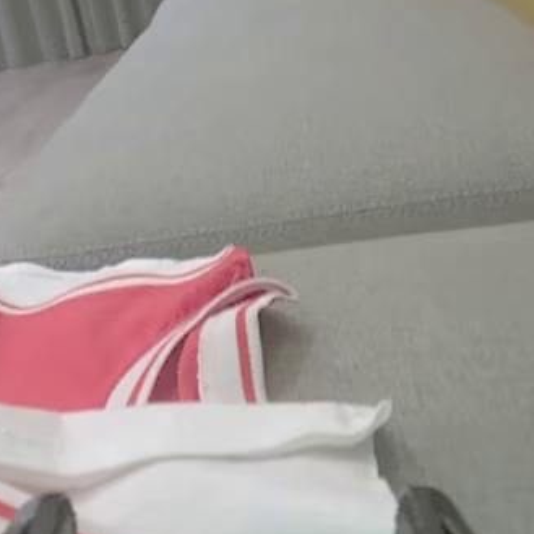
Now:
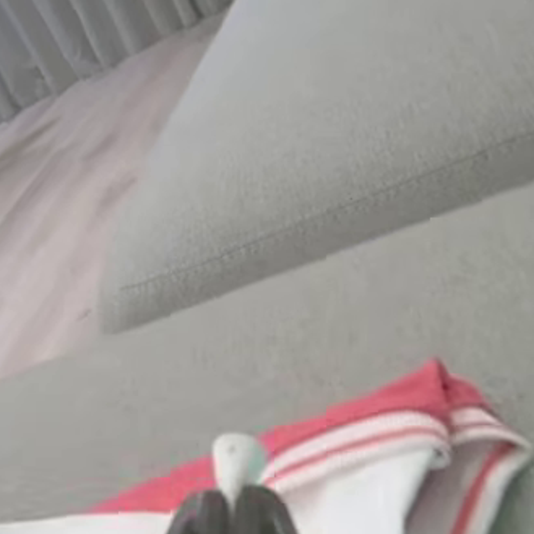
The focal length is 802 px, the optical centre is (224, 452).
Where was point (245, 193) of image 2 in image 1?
[132, 202]
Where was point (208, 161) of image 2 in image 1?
[100, 167]
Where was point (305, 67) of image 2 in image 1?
[199, 111]
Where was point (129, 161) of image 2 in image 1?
out of view
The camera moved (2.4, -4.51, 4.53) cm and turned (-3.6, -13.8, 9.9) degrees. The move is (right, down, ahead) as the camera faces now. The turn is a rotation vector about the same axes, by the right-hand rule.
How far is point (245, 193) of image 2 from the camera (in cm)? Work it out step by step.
In image 1: (132, 202)
Lens distortion: small
Corrected for the turn = (132, 202) rotated by (3.6, 13.8, -9.9) degrees = (278, 150)
Shift in y = 150 - 193 = -43 px
Pixels from centre = 150 - 452 = -302 px
Depth = (focal length * move down - pixels from centre * move ahead) / shift = (802 * (-4.51) - (-302) * 4.53) / (-43) = (-3617.02 - (-1368.06)) / (-43) = -2248.96 / (-43) = 52.3 cm
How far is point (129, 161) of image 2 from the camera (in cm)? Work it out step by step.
In image 1: out of view, so can't triangulate
Estimated depth ~ 214.9 cm
